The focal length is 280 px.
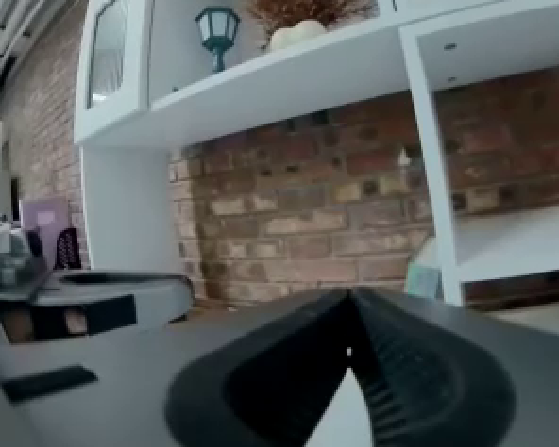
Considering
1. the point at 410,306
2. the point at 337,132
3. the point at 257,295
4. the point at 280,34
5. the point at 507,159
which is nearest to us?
the point at 410,306

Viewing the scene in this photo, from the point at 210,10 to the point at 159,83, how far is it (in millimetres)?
154

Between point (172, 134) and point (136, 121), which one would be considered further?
point (172, 134)

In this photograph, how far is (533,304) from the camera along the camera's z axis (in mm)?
430

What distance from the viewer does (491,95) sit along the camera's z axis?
1.304 ft

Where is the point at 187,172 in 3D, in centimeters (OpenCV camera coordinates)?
(-27.4, -14.2, 85.0)

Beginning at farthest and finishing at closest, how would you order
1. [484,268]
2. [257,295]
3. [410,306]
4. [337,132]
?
[257,295] → [337,132] → [484,268] → [410,306]

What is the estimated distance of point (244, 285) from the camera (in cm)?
80.0

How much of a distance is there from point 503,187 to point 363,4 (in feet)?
1.384

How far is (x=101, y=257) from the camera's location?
0.640 metres

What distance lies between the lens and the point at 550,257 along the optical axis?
18.5 cm

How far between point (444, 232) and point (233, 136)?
0.618 meters

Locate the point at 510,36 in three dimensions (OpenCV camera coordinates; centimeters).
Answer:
(24.2, -18.8, 19.2)

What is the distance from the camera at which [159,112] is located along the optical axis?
1.438ft

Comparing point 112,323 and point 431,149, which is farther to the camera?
point 431,149

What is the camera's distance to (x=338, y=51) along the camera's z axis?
0.893 ft

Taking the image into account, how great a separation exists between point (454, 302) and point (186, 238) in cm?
79.2

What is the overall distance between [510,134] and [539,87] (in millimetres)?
112

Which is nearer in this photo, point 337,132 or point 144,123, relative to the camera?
point 144,123

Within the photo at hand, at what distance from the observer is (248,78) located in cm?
33.5

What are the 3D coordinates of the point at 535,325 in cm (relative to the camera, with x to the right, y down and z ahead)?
(39.2, 19.6, 35.5)

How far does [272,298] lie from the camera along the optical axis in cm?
75.6

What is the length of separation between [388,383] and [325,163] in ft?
1.819
